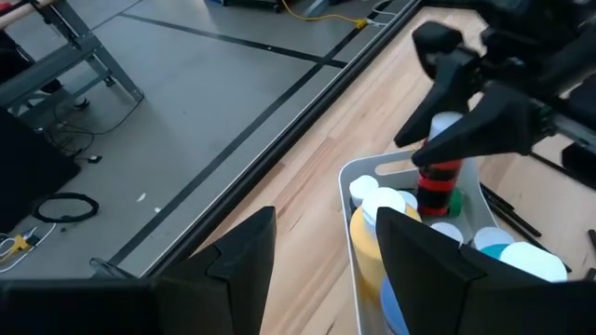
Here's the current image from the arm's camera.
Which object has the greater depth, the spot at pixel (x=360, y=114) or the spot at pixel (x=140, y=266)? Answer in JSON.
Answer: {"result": "spot at pixel (x=140, y=266)"}
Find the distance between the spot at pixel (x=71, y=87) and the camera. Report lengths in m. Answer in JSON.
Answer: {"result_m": 2.31}
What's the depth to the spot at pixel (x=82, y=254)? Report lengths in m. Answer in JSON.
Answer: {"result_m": 1.57}
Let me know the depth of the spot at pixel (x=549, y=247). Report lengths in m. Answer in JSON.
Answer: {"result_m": 0.30}
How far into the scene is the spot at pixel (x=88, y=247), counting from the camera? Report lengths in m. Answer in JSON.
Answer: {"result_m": 1.58}
